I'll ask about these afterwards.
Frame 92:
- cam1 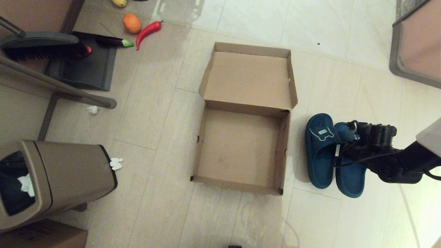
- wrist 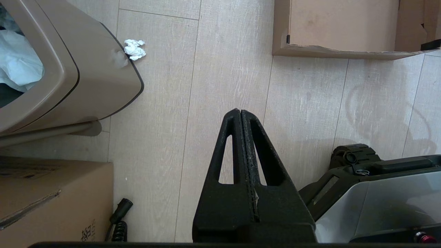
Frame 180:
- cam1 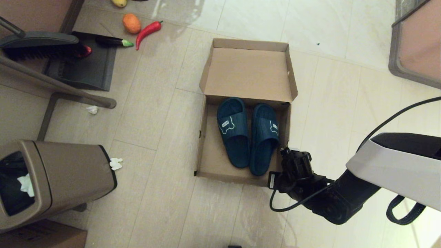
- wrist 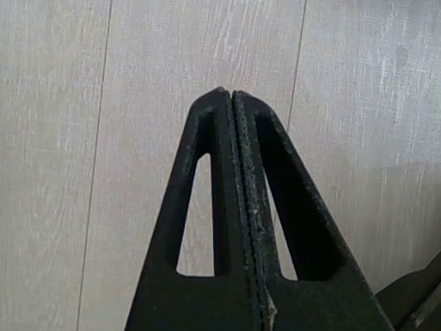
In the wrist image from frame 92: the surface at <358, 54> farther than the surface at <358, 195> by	19.2 cm
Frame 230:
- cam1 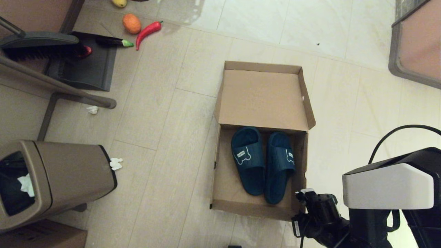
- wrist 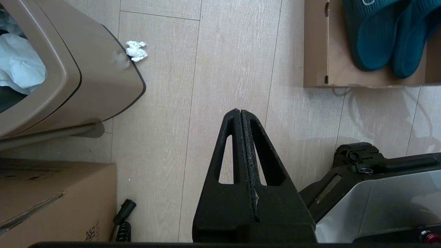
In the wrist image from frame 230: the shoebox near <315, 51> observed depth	53.4 cm
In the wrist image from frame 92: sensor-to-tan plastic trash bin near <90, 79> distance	33.0 cm
